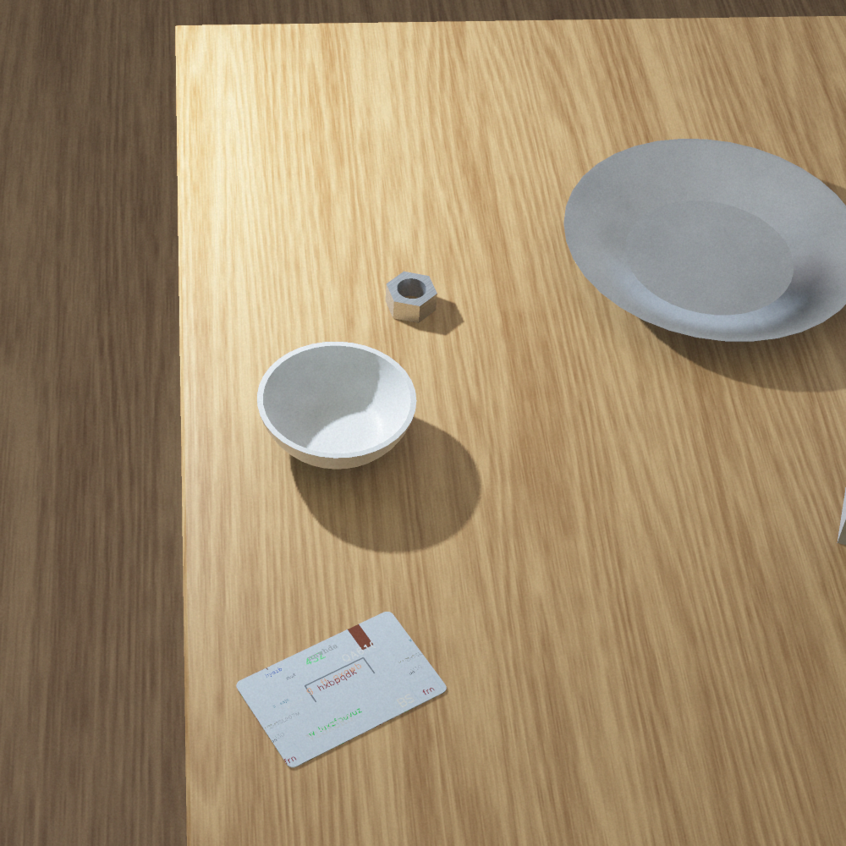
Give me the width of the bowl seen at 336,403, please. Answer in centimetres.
8.2 cm
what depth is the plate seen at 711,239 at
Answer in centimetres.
107.3 cm
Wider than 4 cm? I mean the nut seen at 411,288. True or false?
false
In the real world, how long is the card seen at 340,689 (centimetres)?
8.5 cm
